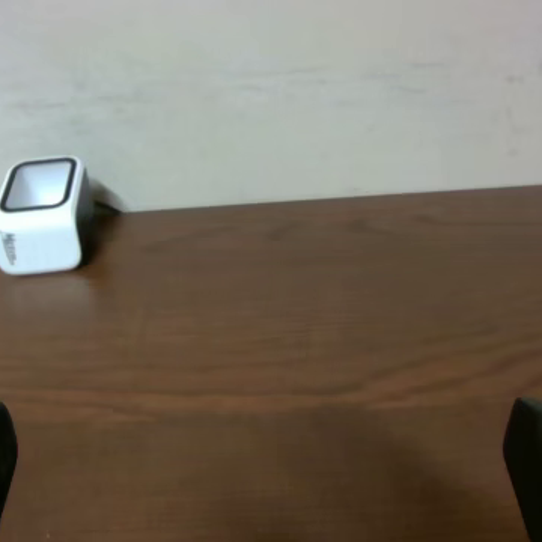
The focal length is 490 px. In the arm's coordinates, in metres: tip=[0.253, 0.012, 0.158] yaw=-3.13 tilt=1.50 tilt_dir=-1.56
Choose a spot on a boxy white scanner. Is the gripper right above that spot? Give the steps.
Boxy white scanner: pixel (41, 217)
Going straight down, the gripper lands: below the image
Error right in the image ≈ -0.221 m
Error up in the image ≈ 0.380 m
Image right, in the arm's axes = (cos(yaw), sin(yaw)) = (cos(-3.13), sin(-3.13)) = (-1.000, -0.012)
Image up, in the arm's axes = (-sin(yaw), cos(yaw)) = (0.012, -1.000)
Move = error right * image right + error up * image up = -0.221 * (-1.000, -0.012) + 0.380 * (0.012, -1.000) = (0.226, -0.377) m
Target = tip + move = (0.253, 0.012) + (0.226, -0.377) = (0.479, -0.365) m
Length of the move = sqrt(0.226^2 + (-0.377)^2) = 0.440 m
Lined up (within 0.02 m)? 0.440 >= 0.02, so no
